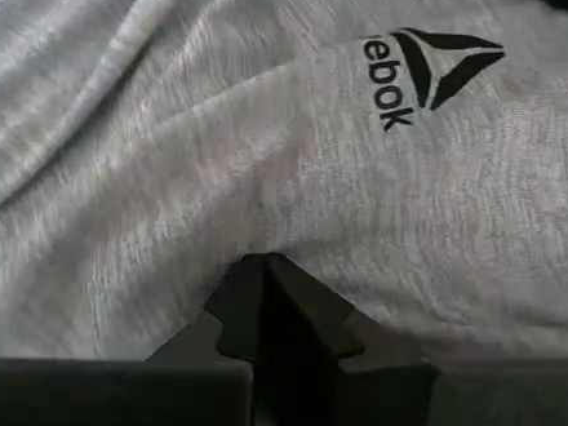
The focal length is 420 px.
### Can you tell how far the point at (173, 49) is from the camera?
12.5 cm

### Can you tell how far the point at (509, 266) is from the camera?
11.1 cm

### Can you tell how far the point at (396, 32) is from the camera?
12.7 cm

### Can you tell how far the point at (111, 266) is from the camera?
10.8 cm

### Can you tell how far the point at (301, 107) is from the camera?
11.9 cm

